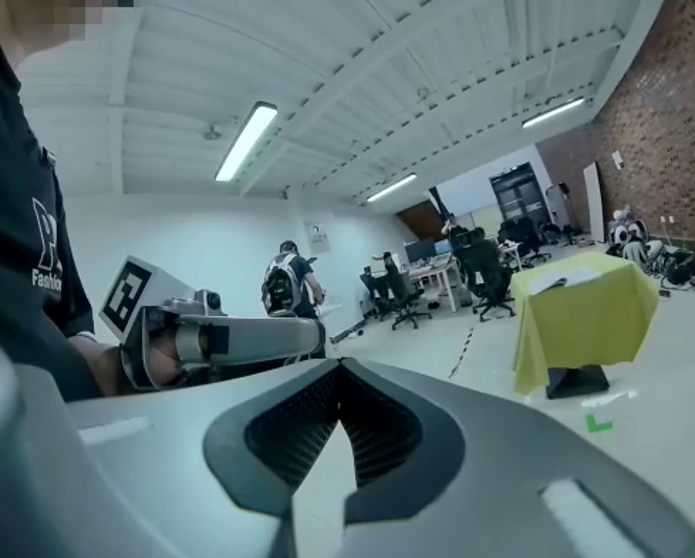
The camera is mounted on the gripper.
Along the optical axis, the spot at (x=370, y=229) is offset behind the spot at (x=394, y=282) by 1.94 m.
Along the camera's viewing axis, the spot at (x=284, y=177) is 3.32 m out.
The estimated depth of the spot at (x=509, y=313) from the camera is 2.38 m.
